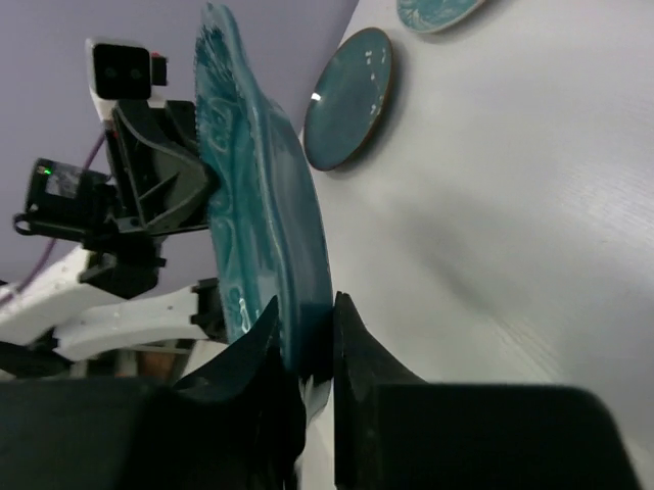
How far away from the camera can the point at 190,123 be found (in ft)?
0.948

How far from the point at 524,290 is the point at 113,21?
0.657 metres

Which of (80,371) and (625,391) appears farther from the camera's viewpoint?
(80,371)

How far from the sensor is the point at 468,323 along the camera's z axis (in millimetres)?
367

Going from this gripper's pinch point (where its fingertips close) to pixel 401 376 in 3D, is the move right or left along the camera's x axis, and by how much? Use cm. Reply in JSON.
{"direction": "right", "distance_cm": 1.9}

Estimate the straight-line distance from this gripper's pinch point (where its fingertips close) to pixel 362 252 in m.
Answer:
0.377

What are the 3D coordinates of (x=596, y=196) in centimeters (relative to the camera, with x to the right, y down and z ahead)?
(19.9, -3.8, 29.7)

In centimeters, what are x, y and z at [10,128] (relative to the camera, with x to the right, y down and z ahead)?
(-49.2, -18.5, 61.7)

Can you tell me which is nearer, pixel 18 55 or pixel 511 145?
pixel 511 145

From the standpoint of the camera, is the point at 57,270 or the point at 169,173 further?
the point at 57,270

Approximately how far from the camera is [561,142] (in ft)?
1.079

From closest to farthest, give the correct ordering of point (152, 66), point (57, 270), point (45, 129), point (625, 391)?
1. point (625, 391)
2. point (152, 66)
3. point (57, 270)
4. point (45, 129)

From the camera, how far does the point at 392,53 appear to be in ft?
1.829

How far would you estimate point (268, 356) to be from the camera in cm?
8.7

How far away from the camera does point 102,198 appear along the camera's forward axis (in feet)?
1.122

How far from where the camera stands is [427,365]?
0.395 meters

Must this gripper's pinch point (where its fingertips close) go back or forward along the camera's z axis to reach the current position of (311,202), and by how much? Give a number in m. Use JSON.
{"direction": "back", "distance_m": 0.021}

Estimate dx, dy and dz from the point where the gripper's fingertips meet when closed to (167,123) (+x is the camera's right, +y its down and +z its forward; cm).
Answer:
(-11.1, -10.9, 13.8)

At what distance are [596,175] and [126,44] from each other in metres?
0.369

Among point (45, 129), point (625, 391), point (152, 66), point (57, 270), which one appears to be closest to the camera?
point (625, 391)

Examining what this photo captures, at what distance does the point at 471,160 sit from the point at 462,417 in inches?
16.03

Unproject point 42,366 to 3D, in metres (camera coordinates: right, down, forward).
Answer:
(-0.386, 0.161, 0.538)

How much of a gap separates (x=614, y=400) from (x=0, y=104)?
818 millimetres

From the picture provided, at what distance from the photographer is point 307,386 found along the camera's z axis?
0.111 m

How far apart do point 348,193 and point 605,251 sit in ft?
1.143

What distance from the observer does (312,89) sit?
74.5 centimetres

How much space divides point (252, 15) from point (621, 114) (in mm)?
562
